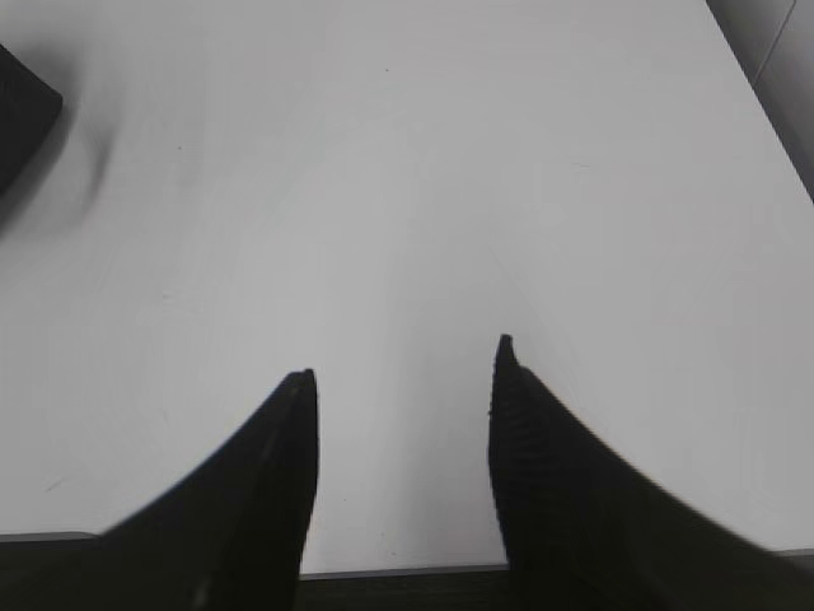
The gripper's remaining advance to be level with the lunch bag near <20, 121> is 36 centimetres.
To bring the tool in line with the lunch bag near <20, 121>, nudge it left.
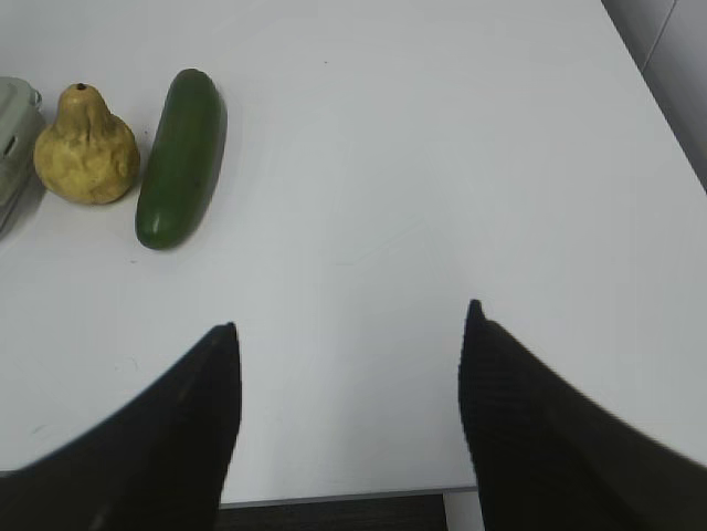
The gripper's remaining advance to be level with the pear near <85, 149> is 28 centimetres.
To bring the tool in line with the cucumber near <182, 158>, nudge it left.
